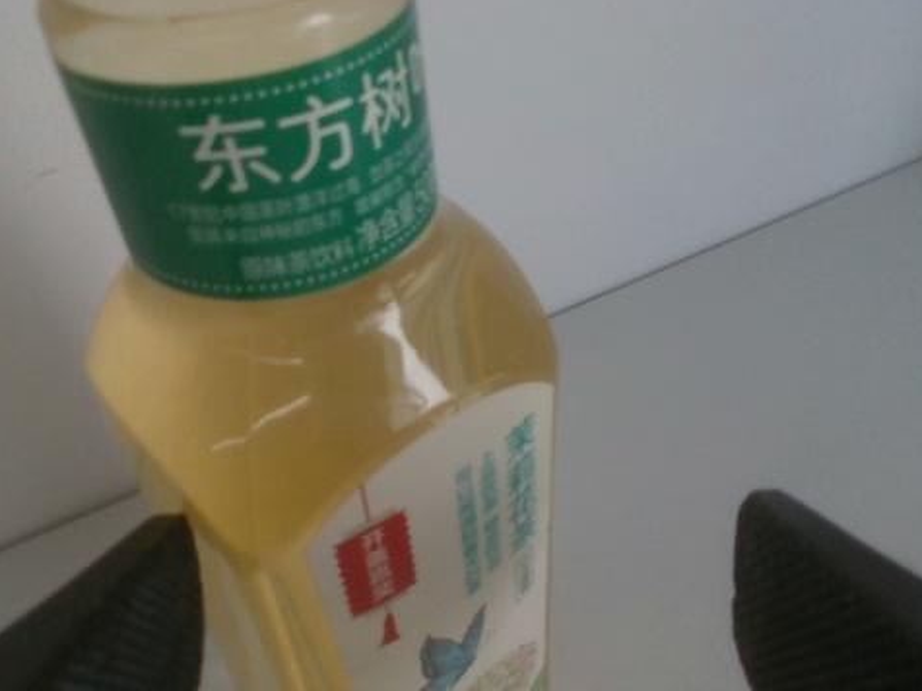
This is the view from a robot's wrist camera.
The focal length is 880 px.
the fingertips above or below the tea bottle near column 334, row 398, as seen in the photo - below
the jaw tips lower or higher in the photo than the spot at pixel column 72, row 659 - higher
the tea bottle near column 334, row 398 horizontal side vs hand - left
